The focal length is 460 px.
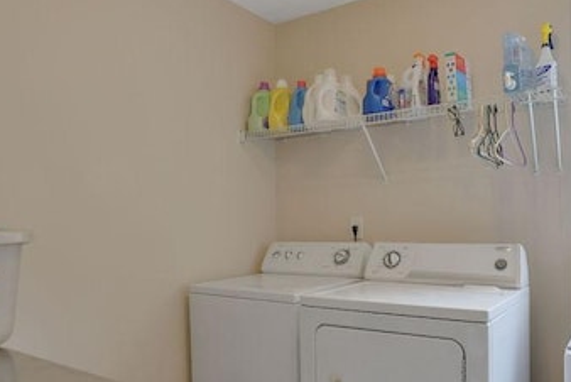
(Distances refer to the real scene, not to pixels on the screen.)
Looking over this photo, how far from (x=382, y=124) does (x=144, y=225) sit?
1250 mm

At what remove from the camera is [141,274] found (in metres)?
2.17

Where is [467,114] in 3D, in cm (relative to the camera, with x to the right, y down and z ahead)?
(90, -38, 220)

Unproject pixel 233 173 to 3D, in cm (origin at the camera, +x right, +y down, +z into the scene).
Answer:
(-27, -9, 267)

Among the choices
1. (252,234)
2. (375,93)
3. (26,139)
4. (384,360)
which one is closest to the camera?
(384,360)

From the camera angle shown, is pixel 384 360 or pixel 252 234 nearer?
pixel 384 360

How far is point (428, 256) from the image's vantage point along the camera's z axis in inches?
82.0

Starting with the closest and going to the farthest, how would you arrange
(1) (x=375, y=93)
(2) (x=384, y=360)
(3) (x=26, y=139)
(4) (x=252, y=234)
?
1. (2) (x=384, y=360)
2. (3) (x=26, y=139)
3. (1) (x=375, y=93)
4. (4) (x=252, y=234)

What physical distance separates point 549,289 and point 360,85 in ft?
4.81

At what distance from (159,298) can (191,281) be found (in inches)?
7.5

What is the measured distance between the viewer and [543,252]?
6.44 feet

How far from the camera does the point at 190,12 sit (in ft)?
8.20

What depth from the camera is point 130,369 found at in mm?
2107

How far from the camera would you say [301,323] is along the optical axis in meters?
1.83

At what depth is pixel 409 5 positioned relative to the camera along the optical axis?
8.06 ft

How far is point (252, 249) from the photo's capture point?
2.74 m

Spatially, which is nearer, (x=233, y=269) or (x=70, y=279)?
(x=70, y=279)

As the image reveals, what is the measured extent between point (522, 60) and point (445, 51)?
0.46 meters

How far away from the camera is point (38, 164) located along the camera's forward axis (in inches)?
74.6

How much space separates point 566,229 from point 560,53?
0.81m

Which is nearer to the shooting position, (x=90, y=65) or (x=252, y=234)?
(x=90, y=65)

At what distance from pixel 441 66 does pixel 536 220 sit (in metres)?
0.86

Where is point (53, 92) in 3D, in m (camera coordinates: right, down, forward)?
(-0.86, -0.37, 1.96)
